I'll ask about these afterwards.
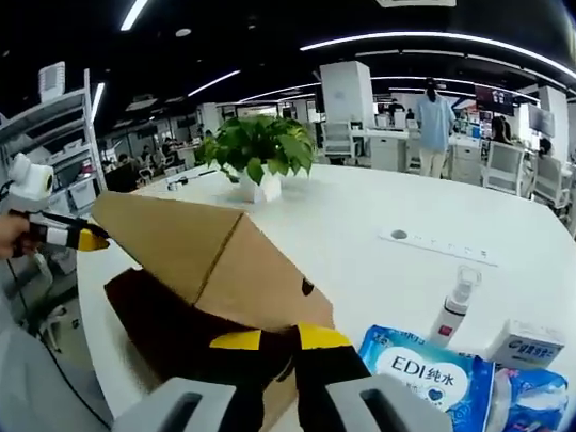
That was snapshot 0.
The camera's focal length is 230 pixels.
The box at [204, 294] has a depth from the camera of 68 mm.
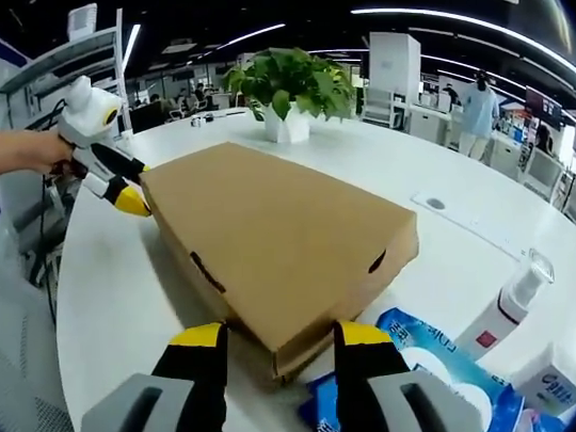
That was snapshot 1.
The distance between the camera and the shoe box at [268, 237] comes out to 140 mm.
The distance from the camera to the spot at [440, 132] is 2239 mm.
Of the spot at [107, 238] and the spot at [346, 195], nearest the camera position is the spot at [346, 195].
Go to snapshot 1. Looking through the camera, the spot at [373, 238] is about 137 mm away.
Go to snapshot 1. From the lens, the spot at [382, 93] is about 2615 mm away.
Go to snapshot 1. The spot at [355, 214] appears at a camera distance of 159 mm.
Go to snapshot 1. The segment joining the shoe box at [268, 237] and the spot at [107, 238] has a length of 323 mm.
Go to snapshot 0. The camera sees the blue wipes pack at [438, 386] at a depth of 131 mm.
